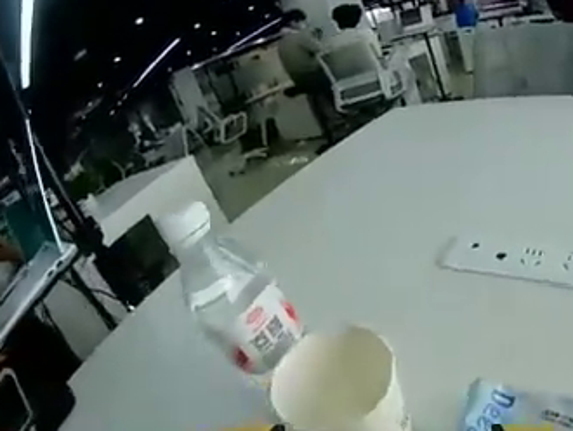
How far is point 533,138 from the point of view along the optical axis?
504 mm

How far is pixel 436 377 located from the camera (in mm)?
238

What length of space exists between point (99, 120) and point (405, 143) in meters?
5.38

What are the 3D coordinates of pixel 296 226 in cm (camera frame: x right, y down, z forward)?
(1.5, 1.8, 57.8)

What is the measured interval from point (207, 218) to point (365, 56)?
3034 mm

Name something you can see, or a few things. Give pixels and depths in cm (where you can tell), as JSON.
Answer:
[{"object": "cream paper cup", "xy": [342, 393], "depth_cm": 19.6}, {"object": "clear water bottle", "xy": [237, 306]}]

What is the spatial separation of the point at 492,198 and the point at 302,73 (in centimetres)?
336.8

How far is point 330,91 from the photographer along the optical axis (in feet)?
10.92

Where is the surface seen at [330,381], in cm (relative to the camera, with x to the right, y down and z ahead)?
(2.3, 9.8, 20.1)

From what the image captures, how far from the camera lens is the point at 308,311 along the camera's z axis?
0.38 metres

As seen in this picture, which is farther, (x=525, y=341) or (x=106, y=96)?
(x=106, y=96)

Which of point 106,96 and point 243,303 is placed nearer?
point 243,303

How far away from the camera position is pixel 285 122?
4432 mm

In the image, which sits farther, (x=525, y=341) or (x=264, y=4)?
(x=264, y=4)

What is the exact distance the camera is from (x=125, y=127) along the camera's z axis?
5118mm

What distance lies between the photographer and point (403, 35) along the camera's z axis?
3446mm

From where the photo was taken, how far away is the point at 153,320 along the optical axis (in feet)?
1.75

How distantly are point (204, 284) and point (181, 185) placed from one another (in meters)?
2.02
